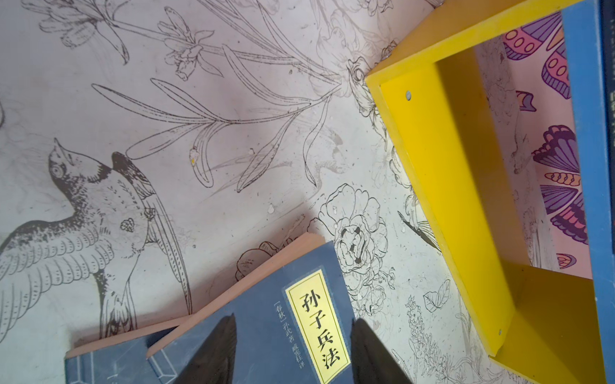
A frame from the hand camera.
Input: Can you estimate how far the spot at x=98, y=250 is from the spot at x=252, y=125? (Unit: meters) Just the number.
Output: 0.12
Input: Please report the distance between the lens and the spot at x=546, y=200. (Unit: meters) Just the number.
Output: 0.62
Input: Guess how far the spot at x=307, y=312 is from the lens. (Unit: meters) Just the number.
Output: 0.18
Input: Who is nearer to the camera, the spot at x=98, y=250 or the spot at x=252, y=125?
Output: spot at x=98, y=250
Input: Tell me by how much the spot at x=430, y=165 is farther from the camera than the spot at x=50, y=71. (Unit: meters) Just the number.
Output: 0.18
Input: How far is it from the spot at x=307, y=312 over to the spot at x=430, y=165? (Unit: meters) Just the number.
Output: 0.22
